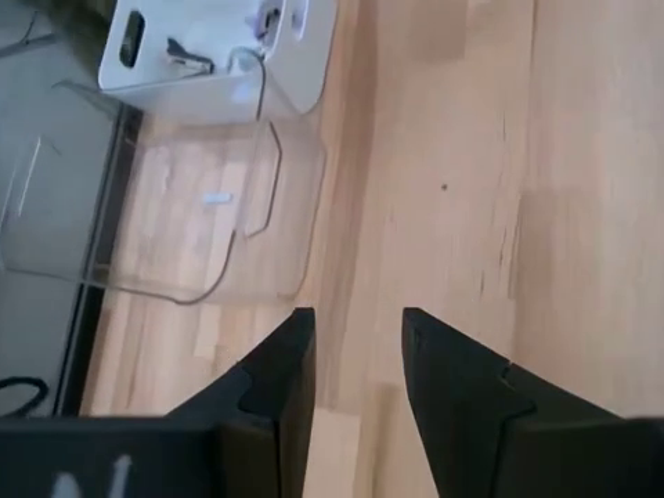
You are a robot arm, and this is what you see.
I'm trying to tell which is farther from the camera, pixel x=443, y=24 or pixel x=13, y=150. pixel x=13, y=150
If you stretched a string from pixel x=417, y=228 straight to pixel x=13, y=150, how long would it be? Measure in feet. 8.5 ft
Who is nearer to the camera, pixel x=15, y=93 or pixel x=18, y=368? pixel x=18, y=368
How far from pixel x=10, y=50 is pixel x=18, y=368? Measure in feet. 6.0 ft
If I'm looking through this camera, how far away is pixel x=417, y=228? Measure in feet. 1.1 ft
